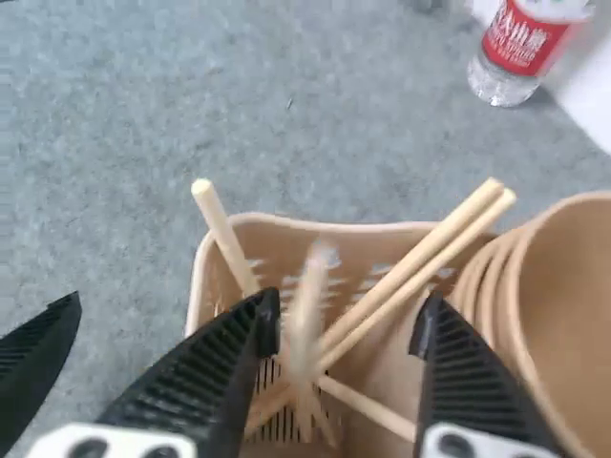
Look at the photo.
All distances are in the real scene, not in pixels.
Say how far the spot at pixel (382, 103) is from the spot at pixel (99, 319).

about 28.4 cm

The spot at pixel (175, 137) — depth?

about 34.9 cm

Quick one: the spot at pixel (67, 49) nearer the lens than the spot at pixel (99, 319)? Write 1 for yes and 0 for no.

0

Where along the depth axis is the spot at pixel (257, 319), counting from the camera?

about 11.5 cm

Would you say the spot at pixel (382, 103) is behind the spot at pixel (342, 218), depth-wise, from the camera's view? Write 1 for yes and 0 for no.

1

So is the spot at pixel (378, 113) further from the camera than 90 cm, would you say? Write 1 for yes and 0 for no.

0

